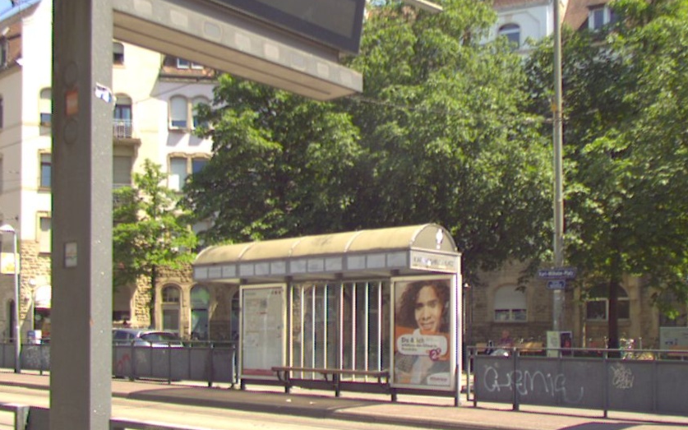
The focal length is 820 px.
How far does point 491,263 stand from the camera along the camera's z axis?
99.5 ft

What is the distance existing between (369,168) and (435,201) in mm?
2324

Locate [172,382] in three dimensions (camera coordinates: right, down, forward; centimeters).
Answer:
(-384, 363, 1791)

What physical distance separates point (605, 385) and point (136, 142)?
3739 cm

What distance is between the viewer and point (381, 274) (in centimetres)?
1458

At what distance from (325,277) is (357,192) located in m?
14.2

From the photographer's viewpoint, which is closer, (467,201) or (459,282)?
(459,282)

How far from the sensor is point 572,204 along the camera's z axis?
1011 inches

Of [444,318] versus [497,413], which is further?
[444,318]

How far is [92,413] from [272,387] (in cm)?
364

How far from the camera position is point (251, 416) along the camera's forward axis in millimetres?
13175

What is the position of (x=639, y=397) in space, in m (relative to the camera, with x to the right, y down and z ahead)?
(4.10, 2.47, 11.37)

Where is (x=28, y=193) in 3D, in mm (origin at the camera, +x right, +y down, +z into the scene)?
(-16975, -1104, 43766)

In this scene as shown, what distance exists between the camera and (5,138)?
45114mm

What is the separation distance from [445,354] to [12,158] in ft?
122

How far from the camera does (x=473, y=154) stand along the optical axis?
23637 millimetres

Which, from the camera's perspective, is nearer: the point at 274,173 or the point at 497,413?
the point at 497,413

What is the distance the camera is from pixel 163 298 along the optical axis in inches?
1779

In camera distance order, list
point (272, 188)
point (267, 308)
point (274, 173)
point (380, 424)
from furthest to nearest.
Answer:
point (274, 173) → point (272, 188) → point (267, 308) → point (380, 424)

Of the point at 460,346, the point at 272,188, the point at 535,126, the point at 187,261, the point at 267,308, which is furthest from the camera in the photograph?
the point at 187,261

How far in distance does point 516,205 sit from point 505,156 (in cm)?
141

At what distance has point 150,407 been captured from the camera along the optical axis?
14710 mm

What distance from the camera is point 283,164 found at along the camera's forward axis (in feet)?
103
